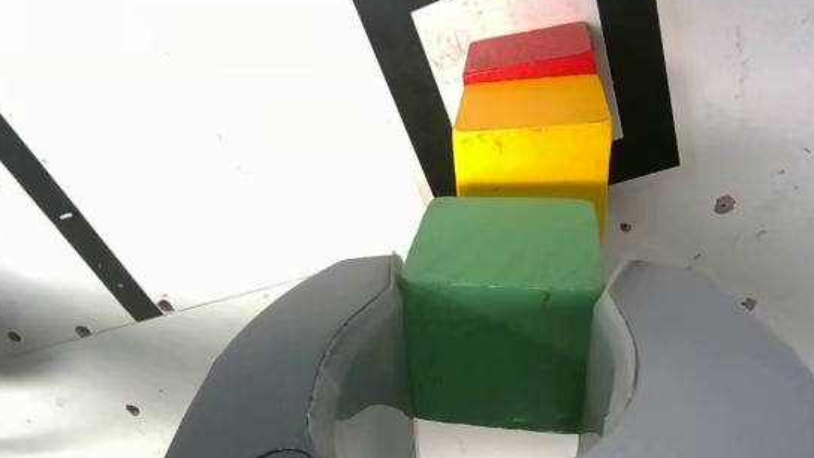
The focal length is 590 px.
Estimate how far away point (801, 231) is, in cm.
23.7
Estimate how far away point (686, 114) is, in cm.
21.6
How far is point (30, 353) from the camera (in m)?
0.362
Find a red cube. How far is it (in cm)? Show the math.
Pixel: (530, 54)
Edges: (465, 58), (594, 47)
Size in pixels = sqrt((594 - 465)^2 + (58 - 47)^2) = 129 px
True size ≈ 4.2 cm
Distance = focal length * true size / size in pixels = 590 * 4.2 / 129 = 19.2 cm
